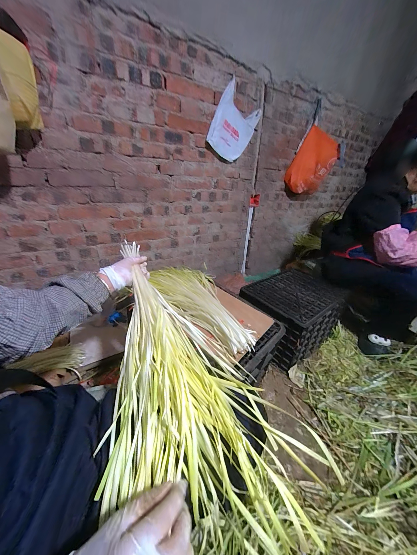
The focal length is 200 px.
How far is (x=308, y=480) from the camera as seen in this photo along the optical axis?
562mm

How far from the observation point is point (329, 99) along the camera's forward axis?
1549mm

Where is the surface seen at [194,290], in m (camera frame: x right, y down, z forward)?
(-0.053, 0.049, 0.744)

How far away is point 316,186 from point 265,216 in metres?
0.421

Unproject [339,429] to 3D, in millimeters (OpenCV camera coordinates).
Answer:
(445, 517, 674)

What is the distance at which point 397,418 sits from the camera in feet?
2.163

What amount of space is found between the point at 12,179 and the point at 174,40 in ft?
2.852

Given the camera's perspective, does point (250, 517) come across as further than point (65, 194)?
No

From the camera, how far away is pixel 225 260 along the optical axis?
146.7 cm

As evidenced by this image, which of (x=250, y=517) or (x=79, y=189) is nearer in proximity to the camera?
(x=250, y=517)

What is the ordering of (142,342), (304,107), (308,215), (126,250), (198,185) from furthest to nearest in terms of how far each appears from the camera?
(308,215) > (304,107) > (198,185) > (126,250) > (142,342)

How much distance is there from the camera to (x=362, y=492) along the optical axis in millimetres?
538

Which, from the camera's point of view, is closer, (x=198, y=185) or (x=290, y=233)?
(x=198, y=185)

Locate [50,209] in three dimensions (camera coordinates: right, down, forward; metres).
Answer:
(-0.655, -0.284, 0.821)

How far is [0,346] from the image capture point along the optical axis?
0.958 ft

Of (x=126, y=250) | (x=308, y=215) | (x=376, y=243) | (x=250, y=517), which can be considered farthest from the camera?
(x=308, y=215)

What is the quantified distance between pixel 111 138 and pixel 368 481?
4.807 feet

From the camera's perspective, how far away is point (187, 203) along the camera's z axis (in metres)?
1.127

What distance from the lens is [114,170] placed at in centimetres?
87.8

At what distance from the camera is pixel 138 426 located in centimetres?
32.5

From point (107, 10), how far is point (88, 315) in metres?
1.007

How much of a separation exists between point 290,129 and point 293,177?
1.054 ft

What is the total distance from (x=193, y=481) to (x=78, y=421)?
7.95 inches
